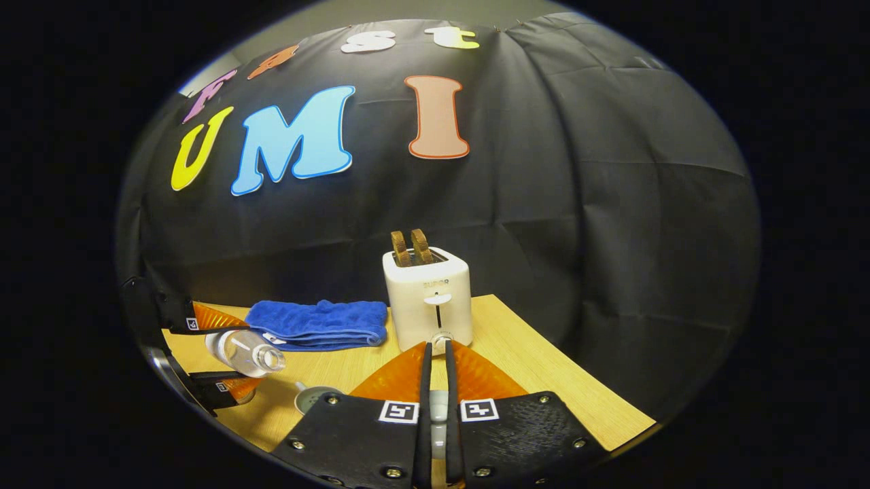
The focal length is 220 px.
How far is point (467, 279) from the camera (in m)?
0.309
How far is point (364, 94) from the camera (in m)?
0.405
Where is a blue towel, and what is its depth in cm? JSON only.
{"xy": [327, 327], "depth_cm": 36.6}
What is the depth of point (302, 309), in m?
0.440
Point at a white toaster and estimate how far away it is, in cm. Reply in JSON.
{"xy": [427, 287], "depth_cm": 28.4}
